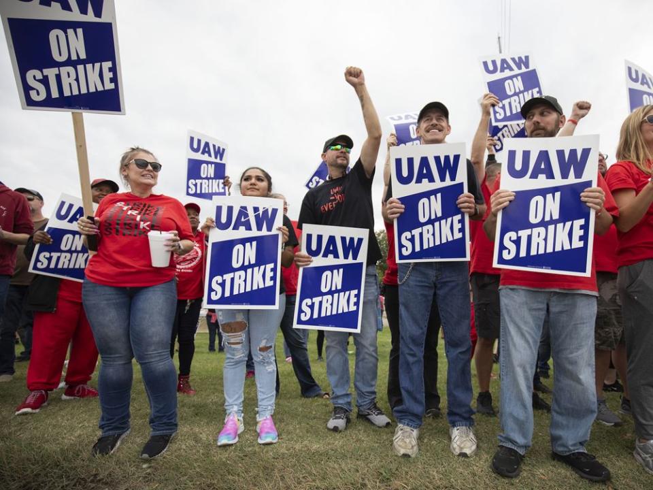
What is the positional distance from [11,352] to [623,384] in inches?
300

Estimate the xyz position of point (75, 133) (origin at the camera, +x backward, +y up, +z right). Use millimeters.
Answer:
(-3066, 897, -2026)

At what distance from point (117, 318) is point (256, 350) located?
1101 mm

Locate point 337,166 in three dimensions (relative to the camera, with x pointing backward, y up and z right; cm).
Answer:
(-377, 78, 11)

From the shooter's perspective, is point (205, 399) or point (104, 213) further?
point (205, 399)

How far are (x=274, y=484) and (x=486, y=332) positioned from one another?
93.5 inches

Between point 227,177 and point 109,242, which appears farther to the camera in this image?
point 227,177

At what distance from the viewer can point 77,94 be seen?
3092 mm

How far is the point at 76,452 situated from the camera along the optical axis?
8.84 ft

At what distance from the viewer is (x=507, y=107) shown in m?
5.02

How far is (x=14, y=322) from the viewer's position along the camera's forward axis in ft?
18.1

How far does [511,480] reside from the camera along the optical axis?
236 cm

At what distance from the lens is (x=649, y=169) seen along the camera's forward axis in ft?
9.36

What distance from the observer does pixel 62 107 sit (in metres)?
3.07

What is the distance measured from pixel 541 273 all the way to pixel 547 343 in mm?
2757

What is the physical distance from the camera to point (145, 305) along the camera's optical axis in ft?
9.52

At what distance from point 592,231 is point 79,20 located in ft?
13.7

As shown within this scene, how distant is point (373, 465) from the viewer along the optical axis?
252cm

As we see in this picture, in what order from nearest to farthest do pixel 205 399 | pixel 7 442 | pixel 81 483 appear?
pixel 81 483 < pixel 7 442 < pixel 205 399

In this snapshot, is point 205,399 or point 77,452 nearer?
point 77,452

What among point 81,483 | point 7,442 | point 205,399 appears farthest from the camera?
point 205,399

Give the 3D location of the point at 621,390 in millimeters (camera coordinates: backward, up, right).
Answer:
(-4762, -1818, 3691)

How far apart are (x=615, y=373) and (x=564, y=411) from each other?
10.7ft
